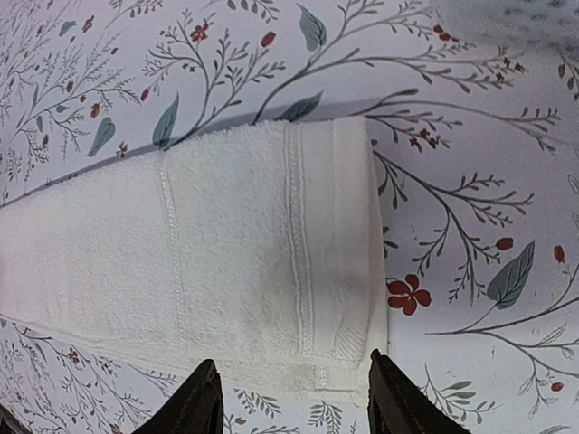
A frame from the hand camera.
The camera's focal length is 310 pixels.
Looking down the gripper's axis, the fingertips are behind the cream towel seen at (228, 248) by 5.8 centimetres.
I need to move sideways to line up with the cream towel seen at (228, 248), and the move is 3.0 centimetres left.
